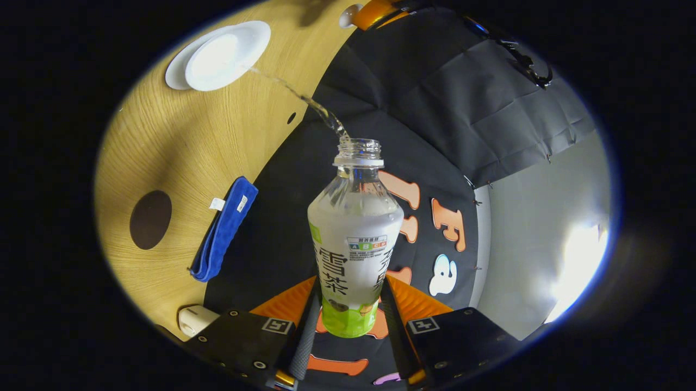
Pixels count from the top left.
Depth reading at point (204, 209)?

I'd say 28.8 centimetres.

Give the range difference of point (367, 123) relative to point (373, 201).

Around 61.2 centimetres, I think.

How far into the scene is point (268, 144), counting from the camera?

48.1 centimetres or so.

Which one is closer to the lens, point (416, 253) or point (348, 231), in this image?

It's point (348, 231).

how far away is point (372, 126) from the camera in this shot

Approximately 70.8 centimetres.

